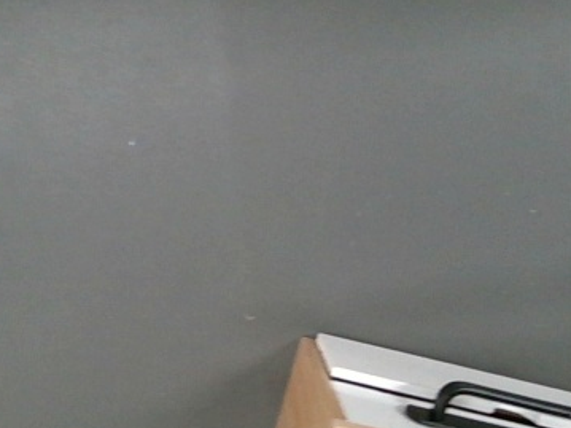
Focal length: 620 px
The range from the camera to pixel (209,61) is 0.583 m.
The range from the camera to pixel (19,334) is 0.590 m.
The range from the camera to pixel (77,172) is 0.581 m.
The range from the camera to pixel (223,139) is 0.590 m.
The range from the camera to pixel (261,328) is 0.610 m.
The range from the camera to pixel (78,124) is 0.577 m.
